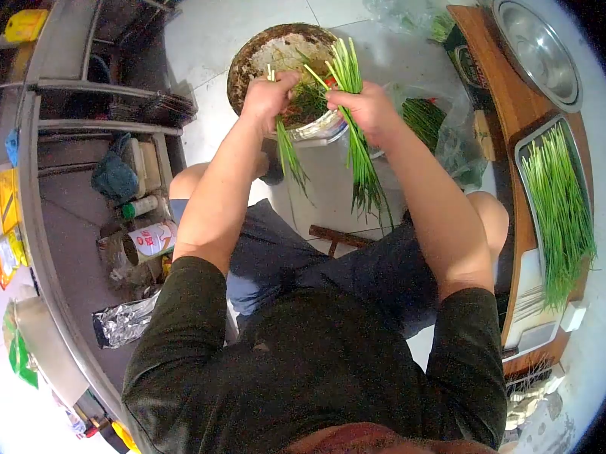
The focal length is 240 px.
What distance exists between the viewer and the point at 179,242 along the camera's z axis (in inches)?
11.77

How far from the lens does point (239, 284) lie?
18.79 inches

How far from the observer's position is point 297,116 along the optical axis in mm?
610

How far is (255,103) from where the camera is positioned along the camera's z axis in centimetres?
31.3

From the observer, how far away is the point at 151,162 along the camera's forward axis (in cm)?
78.5

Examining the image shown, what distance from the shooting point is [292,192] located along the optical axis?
0.870m

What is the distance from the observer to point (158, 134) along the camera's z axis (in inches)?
31.86

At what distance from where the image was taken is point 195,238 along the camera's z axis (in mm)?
300
